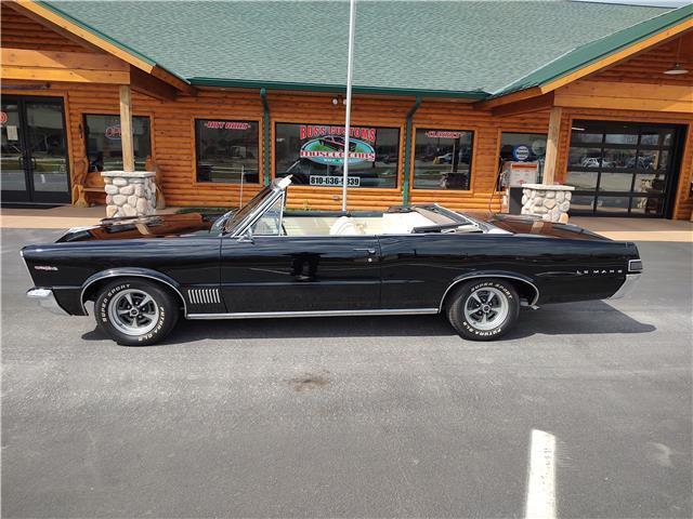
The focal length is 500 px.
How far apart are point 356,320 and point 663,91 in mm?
8390

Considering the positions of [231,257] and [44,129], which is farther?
[44,129]

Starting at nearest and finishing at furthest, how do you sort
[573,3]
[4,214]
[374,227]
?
[374,227] → [4,214] → [573,3]

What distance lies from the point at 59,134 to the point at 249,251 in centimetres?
1090

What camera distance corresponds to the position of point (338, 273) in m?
4.50

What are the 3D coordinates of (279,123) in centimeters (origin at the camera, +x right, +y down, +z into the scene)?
(-168, -342, 1265)

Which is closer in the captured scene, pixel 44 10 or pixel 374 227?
pixel 374 227

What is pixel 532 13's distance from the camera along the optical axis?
16.8 metres

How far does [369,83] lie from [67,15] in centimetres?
606

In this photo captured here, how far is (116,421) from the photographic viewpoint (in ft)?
10.5

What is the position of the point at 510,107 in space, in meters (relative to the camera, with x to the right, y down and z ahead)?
(3.85, -3.57, 11.78)

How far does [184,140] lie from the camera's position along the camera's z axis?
41.4 feet

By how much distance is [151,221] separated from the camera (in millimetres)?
5316

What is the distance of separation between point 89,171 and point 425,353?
11.5 metres

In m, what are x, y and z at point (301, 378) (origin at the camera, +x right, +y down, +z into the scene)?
(-0.35, 0.92, 3.87)

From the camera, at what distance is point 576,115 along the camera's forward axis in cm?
1345

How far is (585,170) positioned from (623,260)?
10.2 meters

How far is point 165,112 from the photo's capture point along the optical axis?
12461 mm

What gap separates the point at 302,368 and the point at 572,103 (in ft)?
26.8

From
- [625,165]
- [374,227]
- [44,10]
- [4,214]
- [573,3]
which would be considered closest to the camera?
[374,227]

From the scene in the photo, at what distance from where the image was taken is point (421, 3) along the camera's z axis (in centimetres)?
1736

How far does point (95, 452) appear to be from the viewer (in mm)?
2883

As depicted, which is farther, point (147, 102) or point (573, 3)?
point (573, 3)
